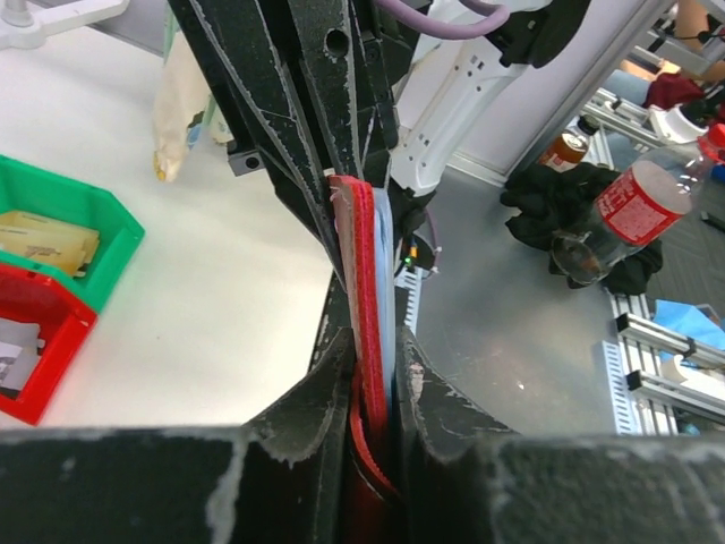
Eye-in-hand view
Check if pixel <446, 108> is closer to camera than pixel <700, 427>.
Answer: Yes
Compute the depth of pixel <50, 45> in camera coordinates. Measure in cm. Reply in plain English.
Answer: About 74.0 centimeters from the camera.
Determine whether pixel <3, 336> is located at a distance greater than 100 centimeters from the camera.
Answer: No
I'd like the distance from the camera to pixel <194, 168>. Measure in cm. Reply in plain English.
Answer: About 70.3 centimeters.
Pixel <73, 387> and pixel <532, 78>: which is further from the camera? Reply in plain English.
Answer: Pixel <532, 78> is the more distant one.
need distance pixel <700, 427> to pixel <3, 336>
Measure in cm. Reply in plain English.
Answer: That's roughly 97.7 centimeters.
